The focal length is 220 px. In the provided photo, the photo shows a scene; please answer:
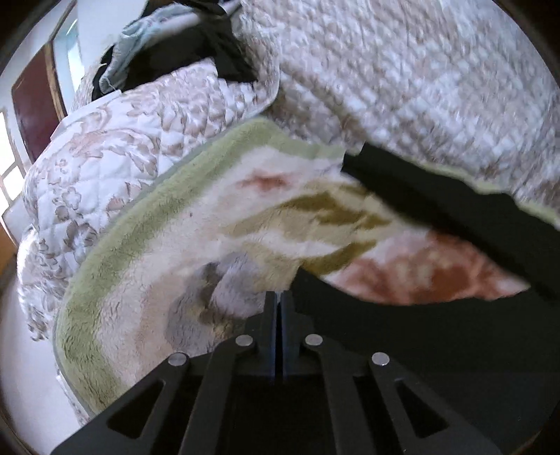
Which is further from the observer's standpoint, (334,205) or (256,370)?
(334,205)

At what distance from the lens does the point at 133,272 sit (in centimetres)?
15.0

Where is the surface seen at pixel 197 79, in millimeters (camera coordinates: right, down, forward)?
(-123, -251, 249)

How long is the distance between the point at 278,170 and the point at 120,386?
0.287 metres

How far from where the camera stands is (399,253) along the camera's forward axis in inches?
7.41

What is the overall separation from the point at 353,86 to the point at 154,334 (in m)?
0.441

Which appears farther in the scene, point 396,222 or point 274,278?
point 396,222

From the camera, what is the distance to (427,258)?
0.570 ft

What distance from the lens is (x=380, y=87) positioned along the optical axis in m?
0.275

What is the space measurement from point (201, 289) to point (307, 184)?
0.461 ft

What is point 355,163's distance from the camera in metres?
0.218

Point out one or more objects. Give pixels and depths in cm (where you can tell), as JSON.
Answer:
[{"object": "quilted beige cover", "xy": [420, 77]}, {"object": "floral quilt", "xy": [105, 147], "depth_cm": 15.5}]

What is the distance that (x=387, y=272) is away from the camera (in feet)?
0.579

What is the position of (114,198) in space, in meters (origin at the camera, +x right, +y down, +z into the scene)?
(-0.156, -0.040, 0.162)

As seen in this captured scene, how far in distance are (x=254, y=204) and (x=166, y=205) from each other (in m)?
0.089

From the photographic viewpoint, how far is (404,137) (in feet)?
1.007

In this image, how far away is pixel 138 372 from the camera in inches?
4.25

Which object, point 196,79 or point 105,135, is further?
point 196,79
